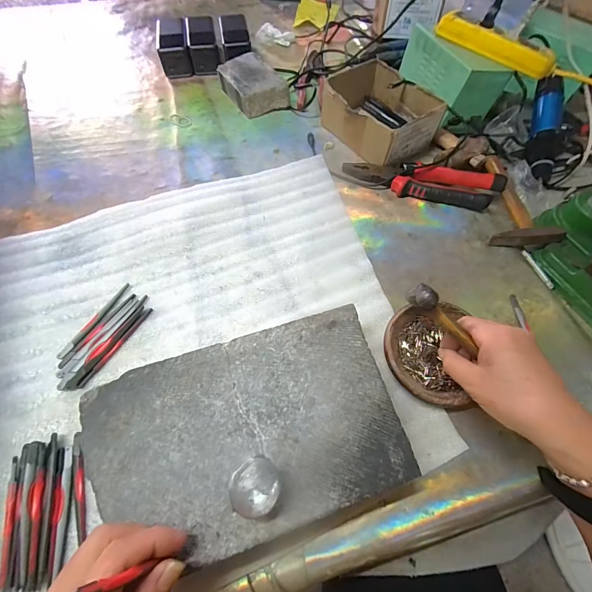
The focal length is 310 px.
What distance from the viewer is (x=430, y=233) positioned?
423 mm

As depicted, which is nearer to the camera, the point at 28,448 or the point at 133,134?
the point at 28,448

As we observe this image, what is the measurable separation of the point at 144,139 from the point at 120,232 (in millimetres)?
211

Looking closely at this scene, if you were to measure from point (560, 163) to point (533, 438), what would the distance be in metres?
0.527

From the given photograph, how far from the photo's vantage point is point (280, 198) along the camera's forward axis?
44.6cm

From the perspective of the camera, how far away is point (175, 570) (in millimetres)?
182

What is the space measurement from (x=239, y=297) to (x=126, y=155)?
13.10 inches

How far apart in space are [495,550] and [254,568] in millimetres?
247

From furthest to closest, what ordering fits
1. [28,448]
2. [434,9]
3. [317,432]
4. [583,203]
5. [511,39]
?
1. [434,9]
2. [511,39]
3. [583,203]
4. [28,448]
5. [317,432]

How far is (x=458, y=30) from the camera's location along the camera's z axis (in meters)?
0.483

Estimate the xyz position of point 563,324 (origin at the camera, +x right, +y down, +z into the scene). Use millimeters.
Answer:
(310, 33, 358)

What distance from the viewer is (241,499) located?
8.16 inches

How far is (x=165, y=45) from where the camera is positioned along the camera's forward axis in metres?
0.600

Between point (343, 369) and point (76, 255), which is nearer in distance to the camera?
point (343, 369)

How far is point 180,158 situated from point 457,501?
0.564m

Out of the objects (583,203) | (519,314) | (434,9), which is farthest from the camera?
(434,9)

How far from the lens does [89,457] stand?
0.236 metres

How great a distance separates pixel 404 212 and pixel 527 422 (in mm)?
303

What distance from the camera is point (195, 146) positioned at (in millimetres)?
511

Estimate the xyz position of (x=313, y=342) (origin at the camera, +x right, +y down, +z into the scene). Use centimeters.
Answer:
(1.6, 4.3, 28.1)

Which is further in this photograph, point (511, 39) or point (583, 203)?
point (511, 39)

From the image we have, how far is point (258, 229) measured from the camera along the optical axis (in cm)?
41.8

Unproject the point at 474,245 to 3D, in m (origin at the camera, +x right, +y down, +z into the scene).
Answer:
(0.238, -0.068, 0.413)
